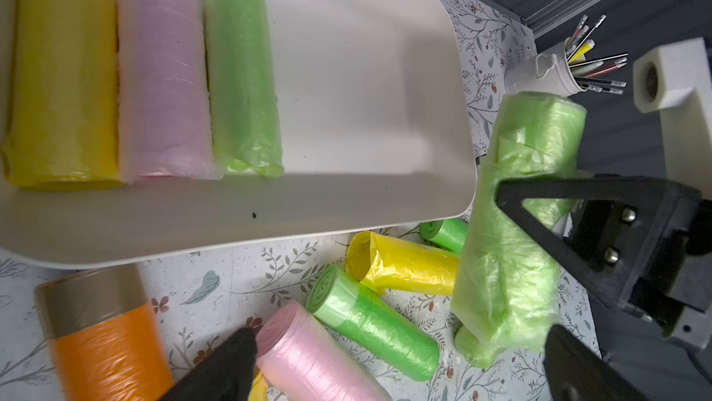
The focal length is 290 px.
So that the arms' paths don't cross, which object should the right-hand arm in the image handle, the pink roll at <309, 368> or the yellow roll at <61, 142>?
the pink roll
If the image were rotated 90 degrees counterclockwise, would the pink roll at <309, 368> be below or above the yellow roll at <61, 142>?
above
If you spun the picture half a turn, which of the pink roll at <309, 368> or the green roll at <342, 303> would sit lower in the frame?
the green roll
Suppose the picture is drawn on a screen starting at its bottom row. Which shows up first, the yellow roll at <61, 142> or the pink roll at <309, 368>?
the pink roll
